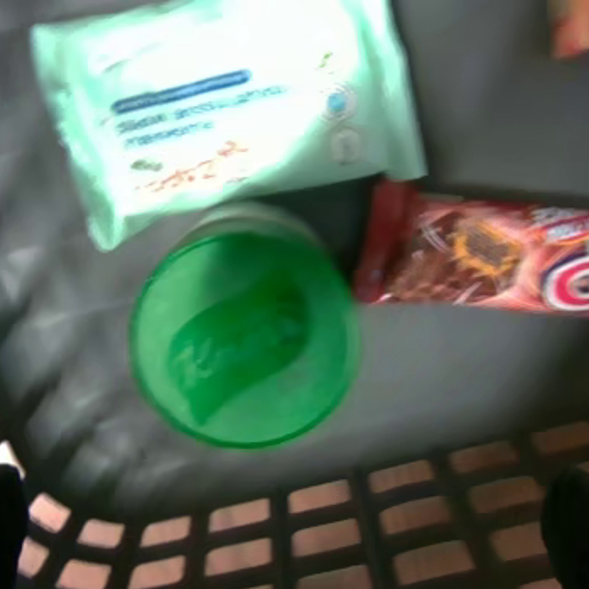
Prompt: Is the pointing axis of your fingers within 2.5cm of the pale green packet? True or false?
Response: False.

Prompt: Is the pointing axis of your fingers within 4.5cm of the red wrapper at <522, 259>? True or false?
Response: False.

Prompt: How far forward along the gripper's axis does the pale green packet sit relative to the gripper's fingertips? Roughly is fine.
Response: Roughly 13cm.

